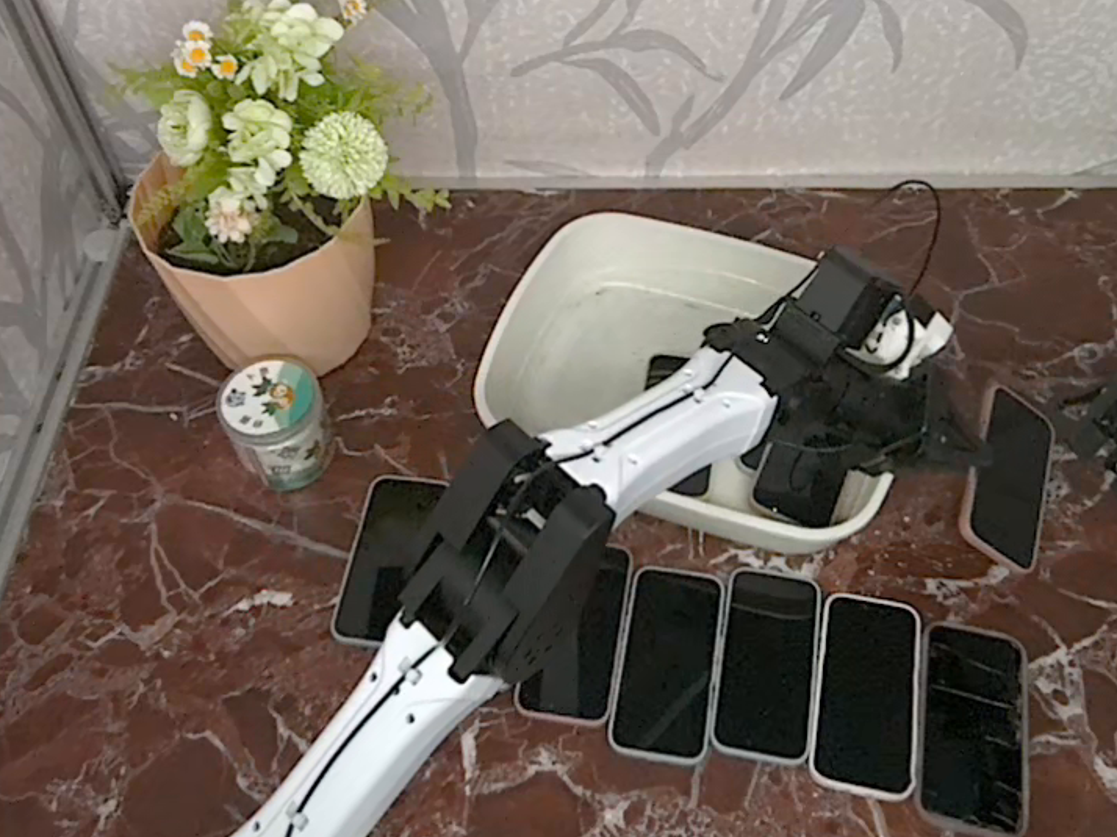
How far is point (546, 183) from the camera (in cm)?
125.1
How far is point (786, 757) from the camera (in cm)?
84.1
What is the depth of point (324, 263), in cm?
94.5
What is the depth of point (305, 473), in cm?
100.2
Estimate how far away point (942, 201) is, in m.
1.229
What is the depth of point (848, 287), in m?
0.841
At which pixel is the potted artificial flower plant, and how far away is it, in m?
(255, 216), 0.951 m
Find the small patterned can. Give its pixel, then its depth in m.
(274, 413), 0.949 m
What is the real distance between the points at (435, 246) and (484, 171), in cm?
12.1
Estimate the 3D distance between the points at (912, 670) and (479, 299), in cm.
52.5
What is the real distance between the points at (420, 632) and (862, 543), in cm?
44.4
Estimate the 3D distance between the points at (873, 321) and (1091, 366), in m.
0.354
